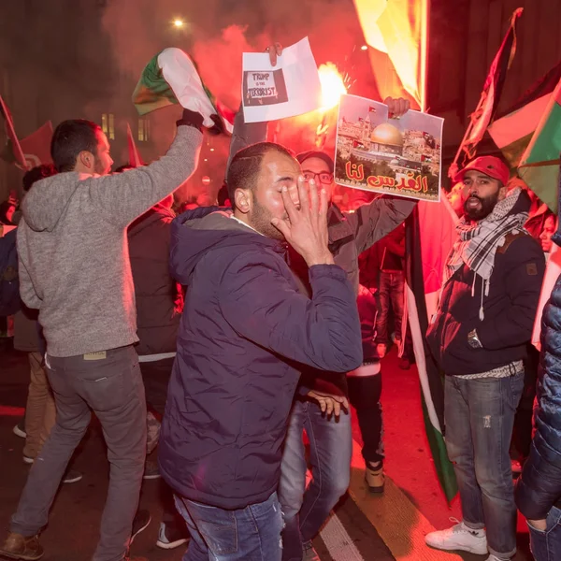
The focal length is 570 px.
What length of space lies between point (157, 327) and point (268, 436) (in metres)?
2.09

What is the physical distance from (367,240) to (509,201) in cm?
86

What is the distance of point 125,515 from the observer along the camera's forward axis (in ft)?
10.3

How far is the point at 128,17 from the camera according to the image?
549 inches

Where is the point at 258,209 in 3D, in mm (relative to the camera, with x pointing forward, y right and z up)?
(2127, -82, 265)

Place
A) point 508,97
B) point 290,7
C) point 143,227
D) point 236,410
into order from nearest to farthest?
point 236,410 → point 143,227 → point 290,7 → point 508,97

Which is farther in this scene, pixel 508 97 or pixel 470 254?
pixel 508 97

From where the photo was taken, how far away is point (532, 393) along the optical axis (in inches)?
187

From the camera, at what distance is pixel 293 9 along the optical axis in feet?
35.8

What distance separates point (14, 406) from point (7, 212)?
2.22 m

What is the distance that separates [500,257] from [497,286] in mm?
168

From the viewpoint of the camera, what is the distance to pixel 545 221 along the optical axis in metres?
5.77

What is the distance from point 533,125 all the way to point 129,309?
2671 millimetres

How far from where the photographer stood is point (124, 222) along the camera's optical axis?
2.97 metres

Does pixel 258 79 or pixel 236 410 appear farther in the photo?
pixel 258 79

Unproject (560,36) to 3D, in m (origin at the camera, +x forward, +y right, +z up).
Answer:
(11.58, 5.71, 4.97)

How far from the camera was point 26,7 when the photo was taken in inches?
732

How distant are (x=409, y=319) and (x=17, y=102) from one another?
2322 cm

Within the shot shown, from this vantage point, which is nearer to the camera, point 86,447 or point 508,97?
point 86,447

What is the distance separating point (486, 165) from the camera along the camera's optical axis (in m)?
3.52

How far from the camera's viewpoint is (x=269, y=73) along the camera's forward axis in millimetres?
3039

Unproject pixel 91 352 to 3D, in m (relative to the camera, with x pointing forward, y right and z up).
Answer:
(2.99, -1.00, -0.38)

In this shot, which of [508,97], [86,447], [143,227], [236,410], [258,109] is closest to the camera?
[236,410]
